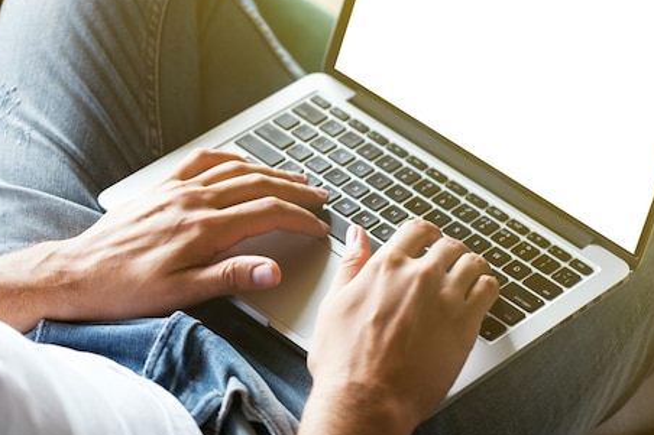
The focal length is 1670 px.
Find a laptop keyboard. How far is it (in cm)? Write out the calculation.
Position in the image: (413, 192)
Opposite edges: (265, 123), (569, 288)
Apparent size = √((569 − 265)² + (288 − 123)²) = 346 px
Real size ≈ 22.2 cm
Depth = focal length × real size / apparent size = 1670 × 22.2 / 346 = 107.2 cm
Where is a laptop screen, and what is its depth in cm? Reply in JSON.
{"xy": [527, 42], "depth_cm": 105.7}
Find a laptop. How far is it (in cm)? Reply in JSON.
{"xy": [486, 93], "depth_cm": 108.1}
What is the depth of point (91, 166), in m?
1.086
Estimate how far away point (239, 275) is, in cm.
97.6
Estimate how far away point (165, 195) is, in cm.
101.9
